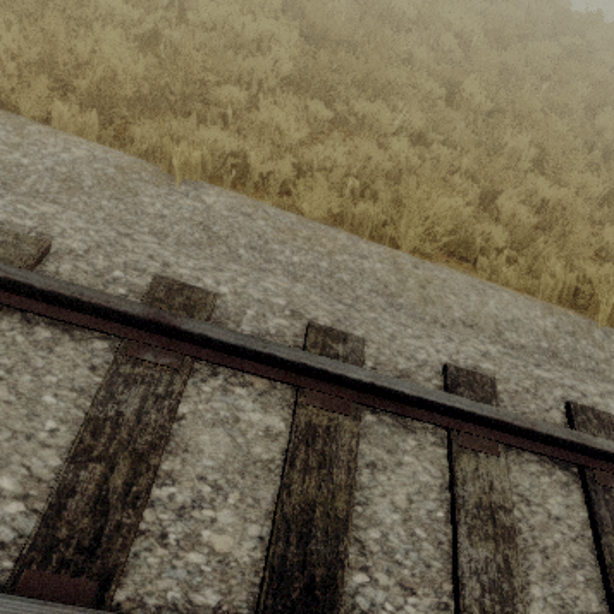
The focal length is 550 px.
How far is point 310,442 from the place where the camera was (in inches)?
117

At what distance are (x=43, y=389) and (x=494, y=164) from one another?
582 cm

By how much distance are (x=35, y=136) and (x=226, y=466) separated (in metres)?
3.11

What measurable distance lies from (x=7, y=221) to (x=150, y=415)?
1.63 m

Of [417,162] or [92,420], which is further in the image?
[417,162]

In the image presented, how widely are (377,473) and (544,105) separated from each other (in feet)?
28.0

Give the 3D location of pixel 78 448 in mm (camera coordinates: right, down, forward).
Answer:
(-1049, 667, 2609)

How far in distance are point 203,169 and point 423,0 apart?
26.9 ft

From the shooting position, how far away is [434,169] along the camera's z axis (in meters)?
6.38

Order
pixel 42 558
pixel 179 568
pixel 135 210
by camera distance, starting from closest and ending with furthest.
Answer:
pixel 42 558 → pixel 179 568 → pixel 135 210

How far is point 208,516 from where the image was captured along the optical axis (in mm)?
2583

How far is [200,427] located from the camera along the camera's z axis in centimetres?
292

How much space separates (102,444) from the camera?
8.70 feet

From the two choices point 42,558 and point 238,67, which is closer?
point 42,558

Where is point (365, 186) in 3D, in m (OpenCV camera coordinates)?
(0.68, -1.32, 6.33)

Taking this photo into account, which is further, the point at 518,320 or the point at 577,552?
the point at 518,320

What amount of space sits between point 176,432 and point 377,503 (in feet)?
3.70

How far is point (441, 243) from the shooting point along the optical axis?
5.26 metres

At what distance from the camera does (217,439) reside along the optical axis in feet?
9.50

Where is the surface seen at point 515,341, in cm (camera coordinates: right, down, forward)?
(174, 30, 444)

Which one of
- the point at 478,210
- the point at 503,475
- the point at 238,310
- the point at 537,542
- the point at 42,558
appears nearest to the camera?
the point at 42,558

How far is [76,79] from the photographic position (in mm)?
5375

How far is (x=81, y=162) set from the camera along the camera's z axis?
4.42m
